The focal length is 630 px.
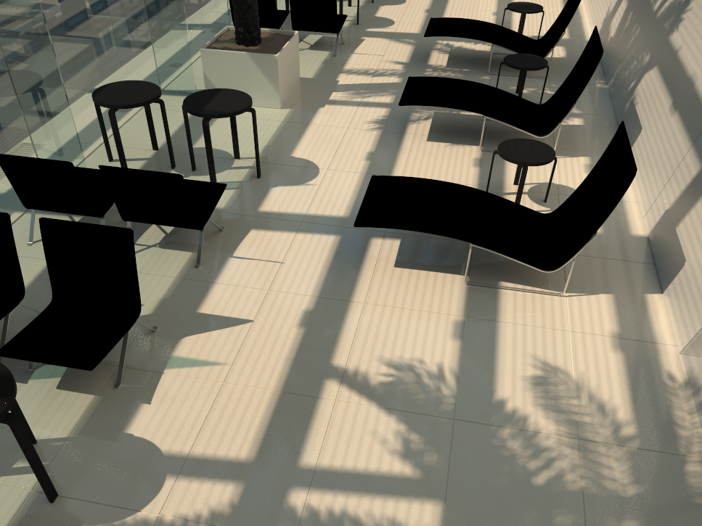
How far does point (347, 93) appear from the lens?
9.08 m

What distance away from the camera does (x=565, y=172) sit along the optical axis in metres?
7.27

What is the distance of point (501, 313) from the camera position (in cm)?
516

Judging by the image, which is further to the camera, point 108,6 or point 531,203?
point 108,6

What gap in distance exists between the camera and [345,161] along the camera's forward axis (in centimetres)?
738

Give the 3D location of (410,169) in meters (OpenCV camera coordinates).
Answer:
(0.65, -1.00, 7.25)

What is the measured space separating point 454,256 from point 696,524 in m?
3.00

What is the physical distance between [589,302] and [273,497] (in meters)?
3.16

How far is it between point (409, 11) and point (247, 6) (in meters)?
4.86

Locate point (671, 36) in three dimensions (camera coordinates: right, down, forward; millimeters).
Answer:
(3560, -2470, 7647)

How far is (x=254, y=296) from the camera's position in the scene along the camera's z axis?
17.3 ft

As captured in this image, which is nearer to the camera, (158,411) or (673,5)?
(158,411)

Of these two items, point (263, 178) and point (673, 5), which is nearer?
point (263, 178)

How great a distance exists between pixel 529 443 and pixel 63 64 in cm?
587

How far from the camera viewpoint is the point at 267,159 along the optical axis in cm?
739

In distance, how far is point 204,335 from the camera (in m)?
4.85

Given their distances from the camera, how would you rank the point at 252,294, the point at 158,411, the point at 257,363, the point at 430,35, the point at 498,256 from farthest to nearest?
the point at 430,35
the point at 498,256
the point at 252,294
the point at 257,363
the point at 158,411

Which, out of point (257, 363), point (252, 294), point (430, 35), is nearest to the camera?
point (257, 363)

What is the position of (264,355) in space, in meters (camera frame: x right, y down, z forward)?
(-0.65, 0.69, 4.68)

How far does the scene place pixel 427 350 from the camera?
477 centimetres

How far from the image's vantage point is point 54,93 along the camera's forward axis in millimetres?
6059

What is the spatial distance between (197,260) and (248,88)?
142 inches

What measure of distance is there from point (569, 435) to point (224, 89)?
4880 mm
